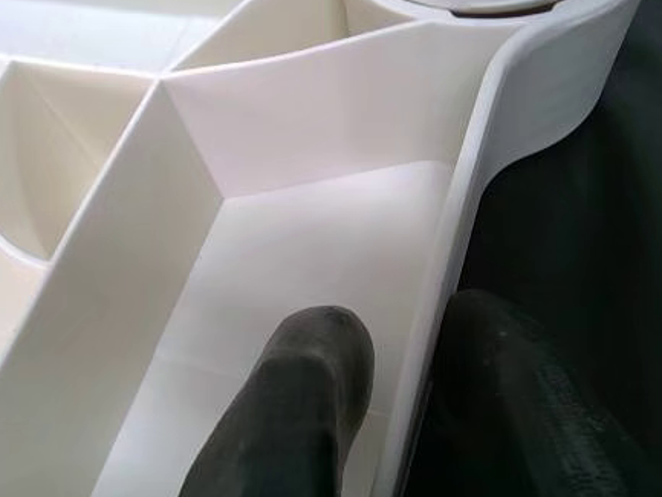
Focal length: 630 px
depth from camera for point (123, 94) approx. 13.9 cm
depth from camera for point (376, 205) approx. 14.2 cm
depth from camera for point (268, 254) approx. 14.4 cm
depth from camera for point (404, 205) approx. 13.8 cm
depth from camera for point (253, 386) approx. 7.0 cm
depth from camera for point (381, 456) approx. 7.7 cm
